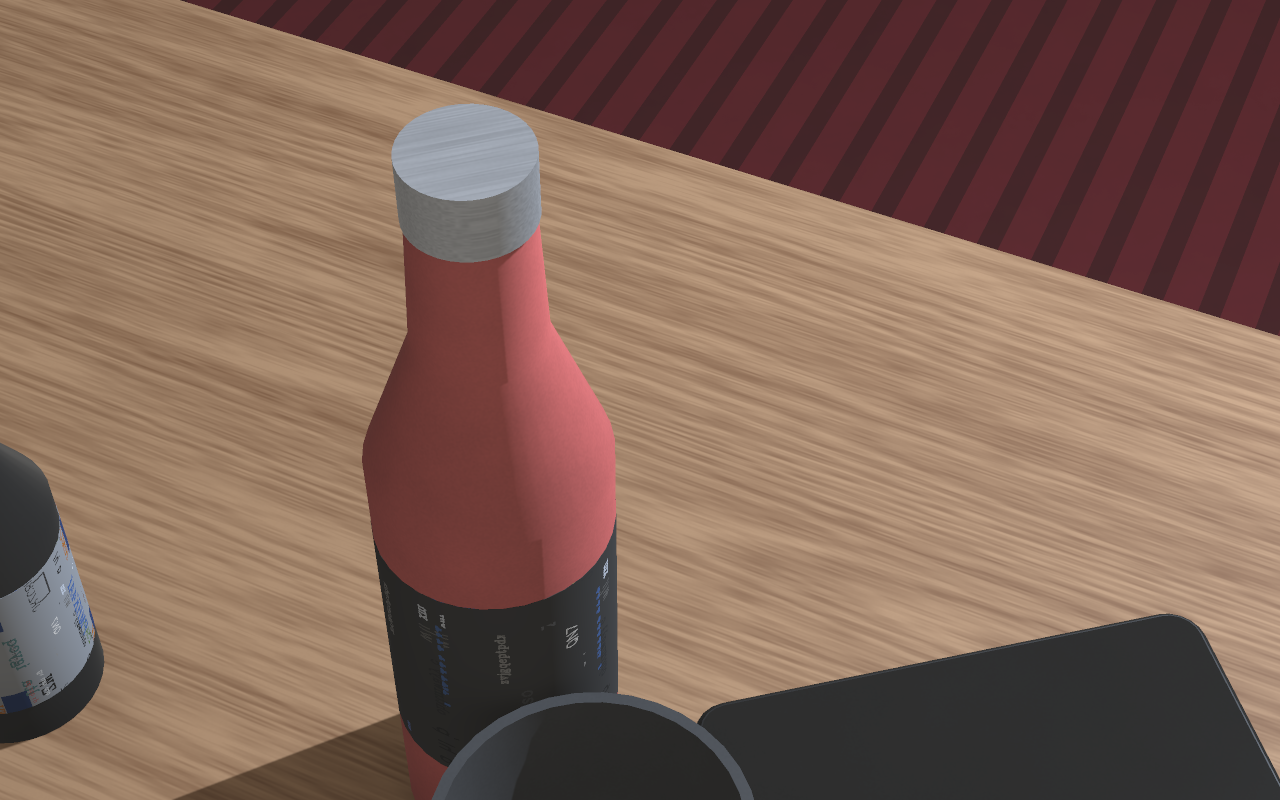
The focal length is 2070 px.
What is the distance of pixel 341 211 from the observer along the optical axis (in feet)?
2.459

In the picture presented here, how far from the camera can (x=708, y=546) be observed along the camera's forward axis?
0.647 metres

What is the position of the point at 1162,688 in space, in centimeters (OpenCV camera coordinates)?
(15.2, 8.4, 60.2)

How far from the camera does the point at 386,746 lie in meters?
0.598

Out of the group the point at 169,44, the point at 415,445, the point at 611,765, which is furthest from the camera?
the point at 169,44

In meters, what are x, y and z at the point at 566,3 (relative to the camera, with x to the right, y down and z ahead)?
(-0.080, -0.432, 2.261)

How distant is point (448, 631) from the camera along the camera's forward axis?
498 millimetres

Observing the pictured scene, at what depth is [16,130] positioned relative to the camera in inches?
30.68

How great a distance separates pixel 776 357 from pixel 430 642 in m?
0.231

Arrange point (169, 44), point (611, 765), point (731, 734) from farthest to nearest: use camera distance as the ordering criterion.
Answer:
1. point (169, 44)
2. point (731, 734)
3. point (611, 765)

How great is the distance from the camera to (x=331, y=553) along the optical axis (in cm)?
64.5

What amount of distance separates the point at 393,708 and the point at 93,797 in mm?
88

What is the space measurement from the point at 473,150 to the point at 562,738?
0.171 m

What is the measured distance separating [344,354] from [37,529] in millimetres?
168

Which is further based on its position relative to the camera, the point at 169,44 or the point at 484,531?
the point at 169,44

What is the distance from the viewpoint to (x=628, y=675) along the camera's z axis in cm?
61.4

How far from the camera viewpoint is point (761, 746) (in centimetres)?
58.8

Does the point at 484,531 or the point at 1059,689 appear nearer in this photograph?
the point at 484,531

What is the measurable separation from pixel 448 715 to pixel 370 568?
123mm

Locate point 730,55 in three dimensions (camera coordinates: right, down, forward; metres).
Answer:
(0.096, -0.366, 2.201)

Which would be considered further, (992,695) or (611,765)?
(992,695)

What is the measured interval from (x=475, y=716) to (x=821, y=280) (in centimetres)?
25.9

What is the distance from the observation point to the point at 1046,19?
224.3cm
